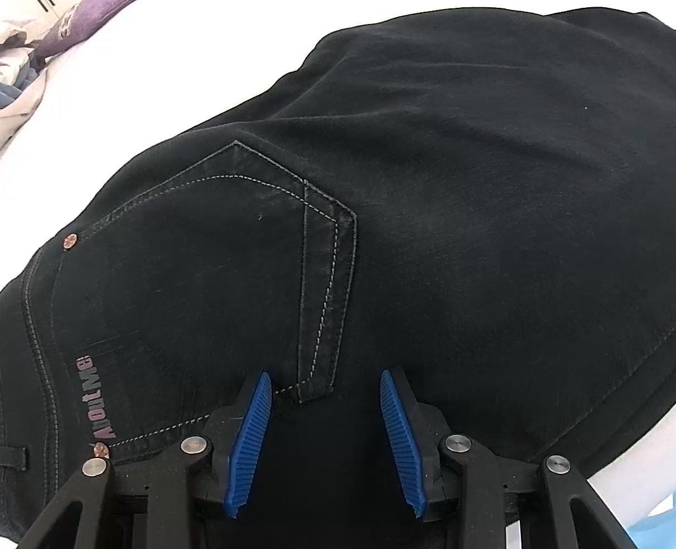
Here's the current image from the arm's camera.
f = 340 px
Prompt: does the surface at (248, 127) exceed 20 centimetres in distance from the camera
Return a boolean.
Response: false

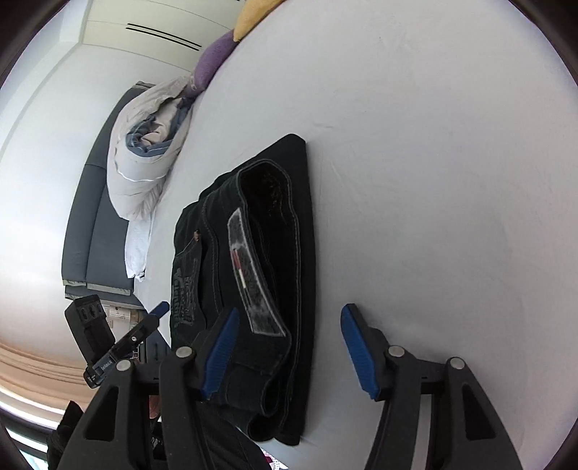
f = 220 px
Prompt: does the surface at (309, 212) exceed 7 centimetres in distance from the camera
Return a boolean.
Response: true

